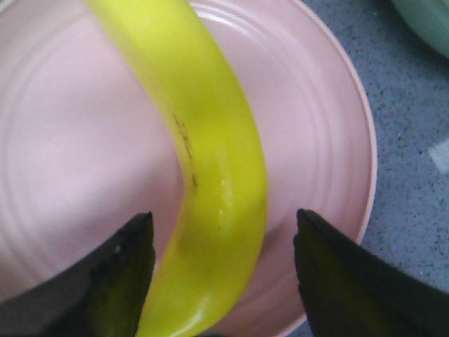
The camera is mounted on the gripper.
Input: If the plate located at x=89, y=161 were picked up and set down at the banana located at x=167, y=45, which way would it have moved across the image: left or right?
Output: right
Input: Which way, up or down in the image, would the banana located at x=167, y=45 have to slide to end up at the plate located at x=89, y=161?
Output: down
